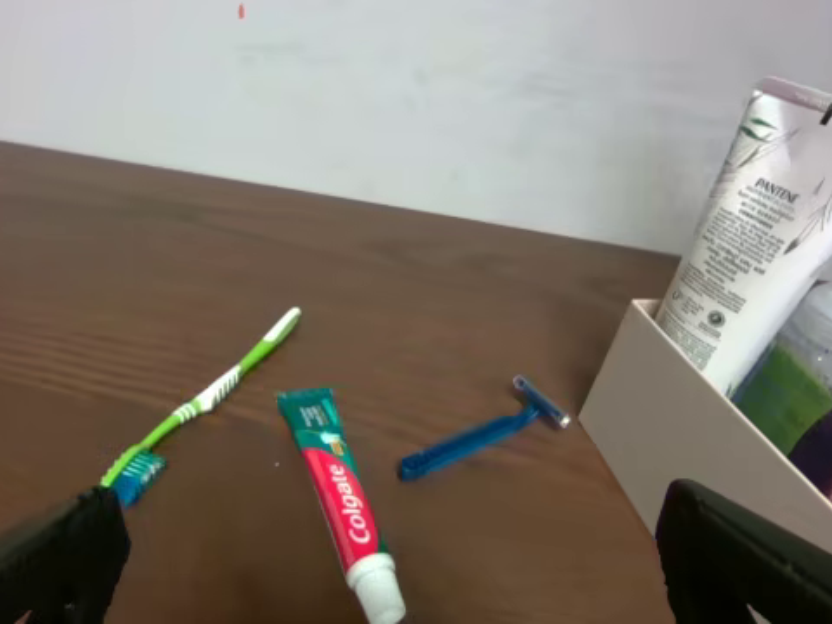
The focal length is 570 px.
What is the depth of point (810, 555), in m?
0.067
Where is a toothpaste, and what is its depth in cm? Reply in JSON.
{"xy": [307, 406], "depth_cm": 32.4}
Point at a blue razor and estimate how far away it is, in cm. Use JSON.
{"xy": [487, 434], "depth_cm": 33.4}
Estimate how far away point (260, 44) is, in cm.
53.3
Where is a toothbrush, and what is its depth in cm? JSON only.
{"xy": [137, 467], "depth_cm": 27.8}
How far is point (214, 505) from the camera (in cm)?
27.5
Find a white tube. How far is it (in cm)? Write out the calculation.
Pixel: (822, 149)
Edges: (720, 177), (827, 259)
Span in the image = √((827 - 720)² + (259 - 177)²) = 135 px
Actual span ≈ 6.1 cm
Distance = focal length · actual span / span in the image = 570 · 6.1 / 135 = 25.8 cm
